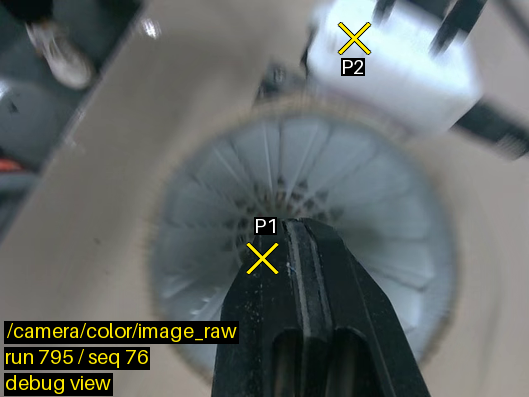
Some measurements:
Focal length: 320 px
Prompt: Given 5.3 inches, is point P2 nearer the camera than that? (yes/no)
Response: Yes

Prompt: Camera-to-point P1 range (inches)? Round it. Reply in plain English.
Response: Depth: 3 inches.

